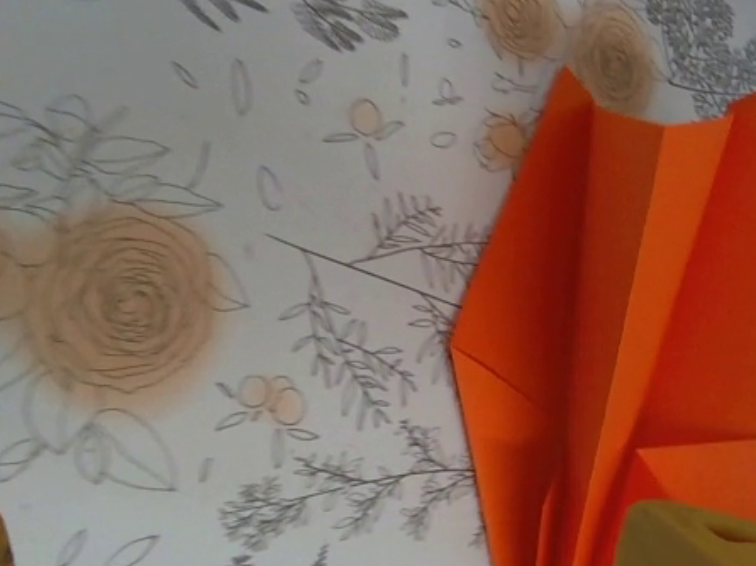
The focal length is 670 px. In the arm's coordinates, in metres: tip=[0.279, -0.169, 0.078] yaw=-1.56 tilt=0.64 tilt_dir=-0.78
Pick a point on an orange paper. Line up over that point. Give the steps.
Orange paper: pixel (648, 322)
Going straight down, the gripper lands at: (172, 440)
Offset right in the picture: about 0.119 m
Offset up in the picture: about 0.024 m
Picture right, in the arm's axes = (cos(yaw), sin(yaw)) = (cos(-1.56), sin(-1.56)) = (0.011, -1.000)
Picture up, in the arm's axes = (-sin(yaw), cos(yaw)) = (1.000, 0.011)
Move = offset right * picture right + offset up * picture up = 0.119 * (0.011, -1.000) + 0.024 * (1.000, 0.011) = (0.025, -0.119) m
New position = tip + move = (0.279, -0.169) + (0.025, -0.119) = (0.304, -0.288) m
Distance to move = sqrt(0.025^2 + (-0.119)^2) = 0.122 m
Lined up already (within 0.02 m)? 0.122 >= 0.02, so no
